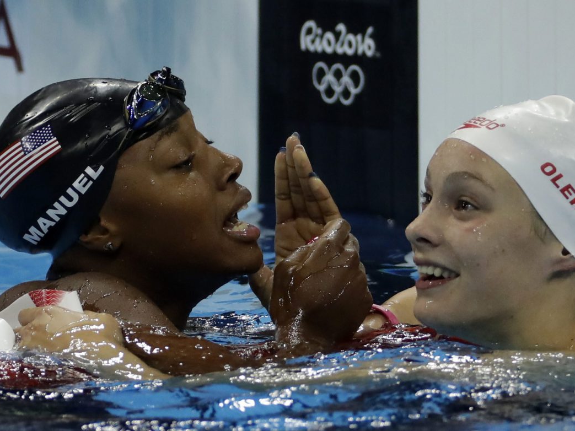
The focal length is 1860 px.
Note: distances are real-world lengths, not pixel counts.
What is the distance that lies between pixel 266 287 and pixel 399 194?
1165 cm

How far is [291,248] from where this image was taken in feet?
22.9

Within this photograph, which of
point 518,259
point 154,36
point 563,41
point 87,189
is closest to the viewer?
point 518,259

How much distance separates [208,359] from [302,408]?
40.9 inches

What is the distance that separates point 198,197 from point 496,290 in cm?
146

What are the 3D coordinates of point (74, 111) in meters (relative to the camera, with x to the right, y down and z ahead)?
(-0.70, -0.34, 6.15)

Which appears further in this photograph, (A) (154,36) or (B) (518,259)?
(A) (154,36)

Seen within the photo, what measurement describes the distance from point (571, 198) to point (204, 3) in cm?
1278

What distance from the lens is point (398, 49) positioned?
63.1ft

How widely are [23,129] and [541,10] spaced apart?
15.3 meters

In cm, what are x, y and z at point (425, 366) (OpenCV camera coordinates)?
(36, 39, 487)

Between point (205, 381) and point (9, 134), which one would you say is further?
point (9, 134)

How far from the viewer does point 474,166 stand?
5147 millimetres

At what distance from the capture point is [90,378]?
4803 mm

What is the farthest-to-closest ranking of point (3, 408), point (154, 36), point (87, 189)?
point (154, 36) → point (87, 189) → point (3, 408)

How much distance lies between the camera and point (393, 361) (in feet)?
16.6

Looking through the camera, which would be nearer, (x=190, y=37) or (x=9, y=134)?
(x=9, y=134)

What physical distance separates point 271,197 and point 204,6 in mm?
1930

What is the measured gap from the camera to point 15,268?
13.0m

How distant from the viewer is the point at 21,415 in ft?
13.2

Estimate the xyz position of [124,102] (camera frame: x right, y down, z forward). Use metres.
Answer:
(-0.54, -0.38, 6.23)

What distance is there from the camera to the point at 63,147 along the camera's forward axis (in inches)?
238

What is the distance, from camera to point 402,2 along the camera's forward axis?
63.4ft
